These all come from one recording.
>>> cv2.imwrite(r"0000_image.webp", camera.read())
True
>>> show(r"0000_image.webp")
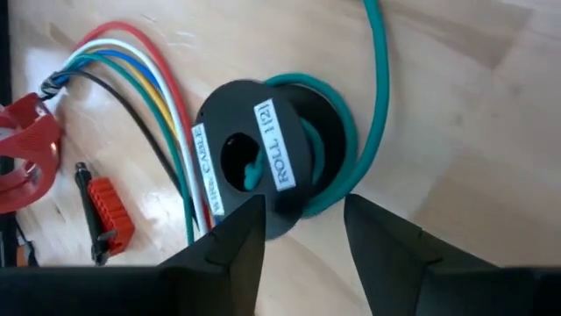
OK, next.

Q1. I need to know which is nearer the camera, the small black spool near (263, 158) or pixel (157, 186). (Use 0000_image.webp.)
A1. the small black spool near (263, 158)

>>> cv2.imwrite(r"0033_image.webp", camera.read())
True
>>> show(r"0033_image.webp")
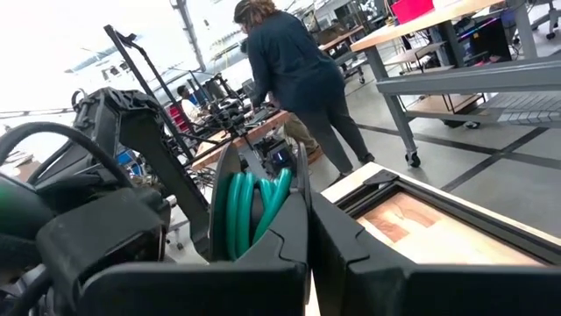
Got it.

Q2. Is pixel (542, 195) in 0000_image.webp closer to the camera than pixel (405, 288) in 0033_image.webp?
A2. no

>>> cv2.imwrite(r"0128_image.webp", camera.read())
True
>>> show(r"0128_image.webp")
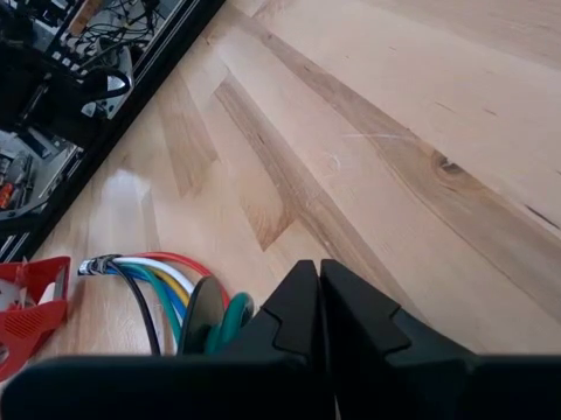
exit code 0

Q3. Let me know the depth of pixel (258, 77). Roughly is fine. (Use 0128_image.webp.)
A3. about 28 centimetres

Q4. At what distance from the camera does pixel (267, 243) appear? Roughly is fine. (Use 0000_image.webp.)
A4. about 16 centimetres

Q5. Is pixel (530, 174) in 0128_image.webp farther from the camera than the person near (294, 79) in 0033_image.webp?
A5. no

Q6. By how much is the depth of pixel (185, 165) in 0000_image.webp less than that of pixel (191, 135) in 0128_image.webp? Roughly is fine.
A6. 11 centimetres

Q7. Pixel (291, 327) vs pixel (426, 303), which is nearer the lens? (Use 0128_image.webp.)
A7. pixel (291, 327)

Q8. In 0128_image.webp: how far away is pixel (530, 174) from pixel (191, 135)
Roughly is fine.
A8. about 25 centimetres

